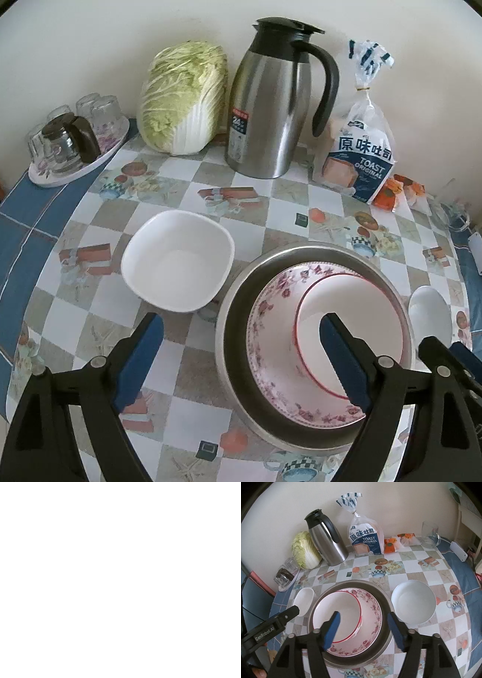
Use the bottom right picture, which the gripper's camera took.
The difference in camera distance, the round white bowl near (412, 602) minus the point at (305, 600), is -106 mm.
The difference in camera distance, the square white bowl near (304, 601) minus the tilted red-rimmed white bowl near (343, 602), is 99 mm.
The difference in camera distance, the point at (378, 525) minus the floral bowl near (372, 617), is 84 mm.
